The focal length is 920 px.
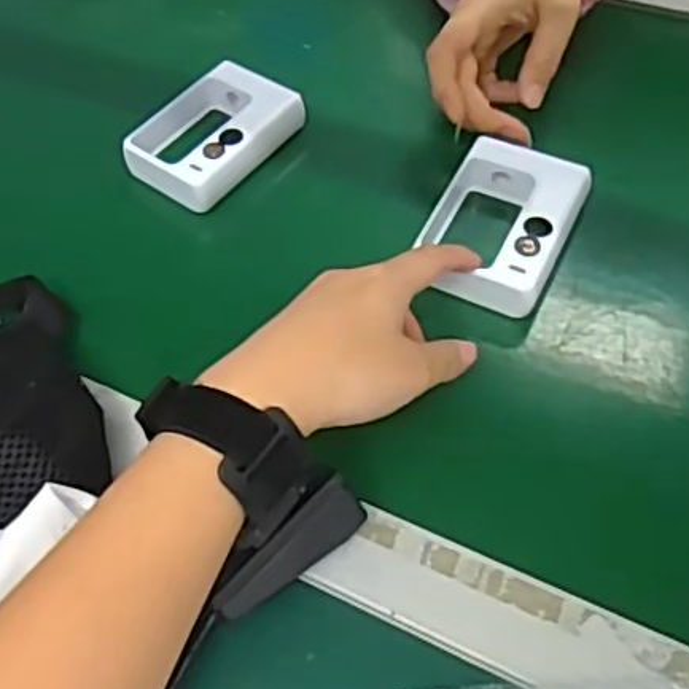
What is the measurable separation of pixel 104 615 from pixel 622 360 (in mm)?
269

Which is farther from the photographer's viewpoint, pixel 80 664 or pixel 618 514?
pixel 618 514

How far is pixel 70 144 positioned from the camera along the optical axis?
57.2cm

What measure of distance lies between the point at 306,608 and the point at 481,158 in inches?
10.09

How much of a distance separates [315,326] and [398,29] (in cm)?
30.2

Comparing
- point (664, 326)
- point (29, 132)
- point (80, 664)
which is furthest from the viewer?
point (29, 132)

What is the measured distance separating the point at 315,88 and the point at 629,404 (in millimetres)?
273

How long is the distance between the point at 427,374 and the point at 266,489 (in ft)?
0.295

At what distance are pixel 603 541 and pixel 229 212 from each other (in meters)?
0.271

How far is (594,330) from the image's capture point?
1.536 feet

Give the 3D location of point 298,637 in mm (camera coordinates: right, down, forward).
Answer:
(-19, 114, 381)

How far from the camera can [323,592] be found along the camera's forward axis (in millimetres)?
390

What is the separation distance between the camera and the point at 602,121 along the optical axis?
2.424 ft

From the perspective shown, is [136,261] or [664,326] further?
[136,261]

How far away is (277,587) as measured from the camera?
37.7 centimetres

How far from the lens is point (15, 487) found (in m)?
0.375

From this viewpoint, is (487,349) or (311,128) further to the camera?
(311,128)

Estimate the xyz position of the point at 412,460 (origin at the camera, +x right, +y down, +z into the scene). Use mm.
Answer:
(30, 51, 429)

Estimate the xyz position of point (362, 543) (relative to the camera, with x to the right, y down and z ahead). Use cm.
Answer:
(0.6, 8.2, 40.1)

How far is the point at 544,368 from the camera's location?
45.4 cm

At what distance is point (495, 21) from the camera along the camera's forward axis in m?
0.511

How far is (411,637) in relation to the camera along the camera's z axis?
0.380 m

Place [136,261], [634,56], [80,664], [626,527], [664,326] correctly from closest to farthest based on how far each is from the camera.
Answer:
[80,664] < [626,527] < [664,326] < [136,261] < [634,56]
